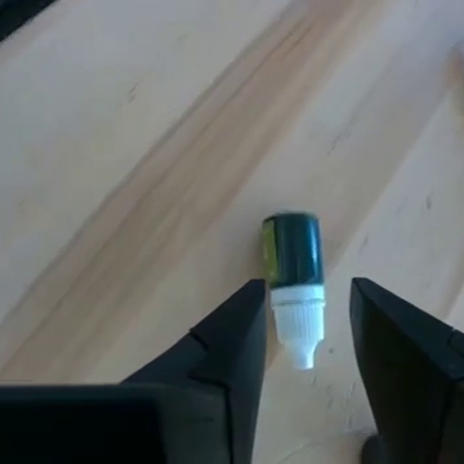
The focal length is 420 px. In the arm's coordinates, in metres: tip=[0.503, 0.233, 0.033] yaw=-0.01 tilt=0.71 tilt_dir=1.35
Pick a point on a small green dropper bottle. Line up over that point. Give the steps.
Small green dropper bottle: pixel (293, 254)
Where the gripper would land: (300, 312)
Offset right in the image: about -0.003 m
Offset up in the image: about 0.017 m
Image right, in the arm's axes = (cos(yaw), sin(yaw)) = (cos(-0.01), sin(-0.01)) = (1.000, -0.010)
Image up, in the arm's axes = (-sin(yaw), cos(yaw)) = (0.010, 1.000)
Move = offset right * image right + offset up * image up = -0.003 * (1.000, -0.010) + 0.017 * (0.010, 1.000) = (-0.003, 0.017) m
New position = tip + move = (0.503, 0.233) + (-0.003, 0.017) = (0.500, 0.250) m
Distance to move = sqrt((-0.003)^2 + 0.017^2) = 0.017 m
Lined up before moving (within 0.02 m)? 0.017 < 0.02, so yes
